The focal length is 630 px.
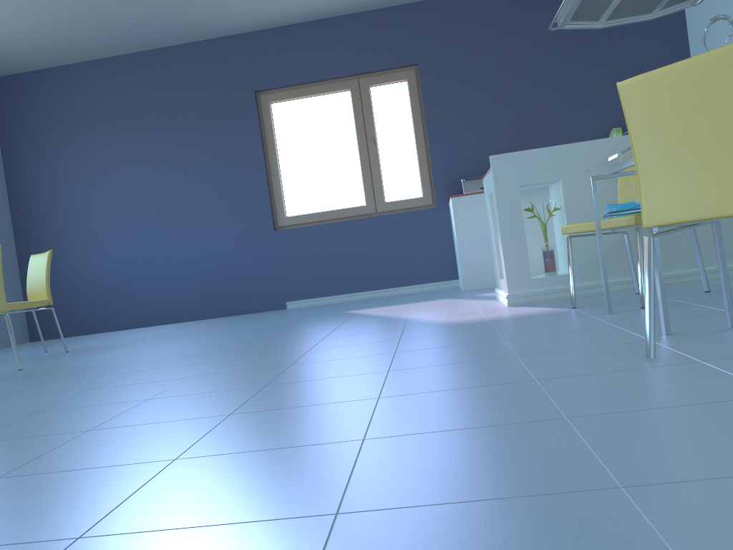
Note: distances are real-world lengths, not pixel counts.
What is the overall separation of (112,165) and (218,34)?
5.06 ft

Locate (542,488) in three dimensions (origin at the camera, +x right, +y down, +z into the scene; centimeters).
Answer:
(25, 30, 88)

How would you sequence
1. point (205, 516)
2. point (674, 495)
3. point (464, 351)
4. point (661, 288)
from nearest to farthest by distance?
1. point (674, 495)
2. point (205, 516)
3. point (661, 288)
4. point (464, 351)

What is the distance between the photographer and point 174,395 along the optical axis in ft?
6.67

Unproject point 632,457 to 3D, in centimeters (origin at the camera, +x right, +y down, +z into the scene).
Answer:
(40, 27, 96)

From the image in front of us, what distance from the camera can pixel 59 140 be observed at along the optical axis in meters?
5.89

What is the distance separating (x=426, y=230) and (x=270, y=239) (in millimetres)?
1409

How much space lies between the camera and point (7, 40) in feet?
16.9

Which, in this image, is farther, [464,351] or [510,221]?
[510,221]

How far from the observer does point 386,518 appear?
0.85m

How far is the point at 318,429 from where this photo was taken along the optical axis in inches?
53.9

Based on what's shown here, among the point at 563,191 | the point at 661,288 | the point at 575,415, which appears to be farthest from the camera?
the point at 563,191

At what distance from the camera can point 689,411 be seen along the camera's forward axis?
114cm

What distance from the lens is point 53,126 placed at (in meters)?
5.89

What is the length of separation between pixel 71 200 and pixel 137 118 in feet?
3.23

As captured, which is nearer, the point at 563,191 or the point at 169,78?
the point at 563,191

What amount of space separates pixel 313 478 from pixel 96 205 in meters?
5.48

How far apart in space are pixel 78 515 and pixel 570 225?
7.71ft

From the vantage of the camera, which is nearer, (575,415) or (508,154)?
(575,415)

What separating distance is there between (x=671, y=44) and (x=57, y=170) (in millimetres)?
5534

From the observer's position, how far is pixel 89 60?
229 inches

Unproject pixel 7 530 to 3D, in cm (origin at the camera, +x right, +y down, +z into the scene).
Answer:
(-57, 41, 101)

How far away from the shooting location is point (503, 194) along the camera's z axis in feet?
11.0
